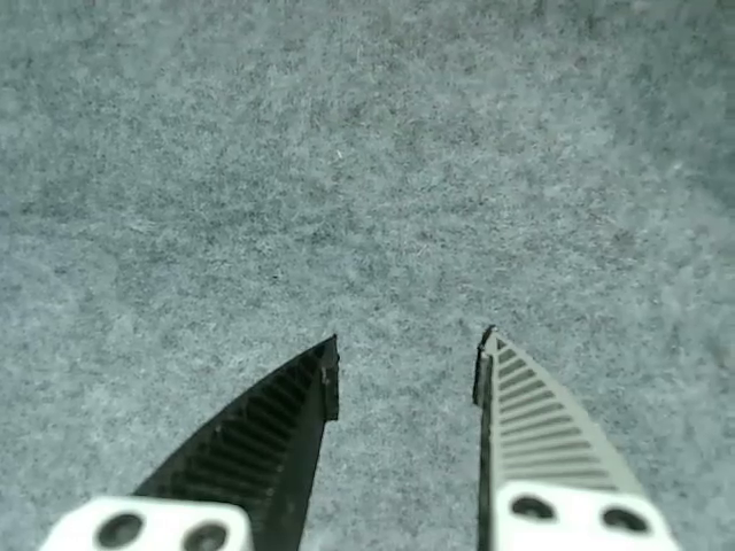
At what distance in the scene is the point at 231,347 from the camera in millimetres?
162

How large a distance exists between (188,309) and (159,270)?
0.60 inches

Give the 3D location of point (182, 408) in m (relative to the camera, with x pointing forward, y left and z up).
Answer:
(0.163, 0.058, -0.042)

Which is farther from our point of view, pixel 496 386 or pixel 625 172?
pixel 625 172

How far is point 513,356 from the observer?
0.373 ft

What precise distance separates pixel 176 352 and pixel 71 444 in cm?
4.5

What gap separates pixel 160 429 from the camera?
0.16 metres

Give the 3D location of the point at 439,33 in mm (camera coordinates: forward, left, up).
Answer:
(157, -22, 73)

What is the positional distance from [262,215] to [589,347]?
10.8cm

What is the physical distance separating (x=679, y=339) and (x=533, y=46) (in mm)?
98

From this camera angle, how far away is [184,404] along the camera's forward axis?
163 mm

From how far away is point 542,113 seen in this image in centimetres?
15.6

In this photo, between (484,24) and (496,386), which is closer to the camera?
(496,386)

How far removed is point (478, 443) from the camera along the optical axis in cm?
16.0

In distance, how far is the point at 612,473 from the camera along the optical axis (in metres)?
0.08

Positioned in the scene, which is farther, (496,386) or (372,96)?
(372,96)

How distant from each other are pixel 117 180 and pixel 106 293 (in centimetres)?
3.5

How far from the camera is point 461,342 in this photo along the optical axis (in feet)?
0.52

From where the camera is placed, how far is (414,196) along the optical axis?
15.8 cm

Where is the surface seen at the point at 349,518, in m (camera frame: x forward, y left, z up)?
(0.162, 0.005, -0.076)

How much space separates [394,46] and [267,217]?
0.07 m
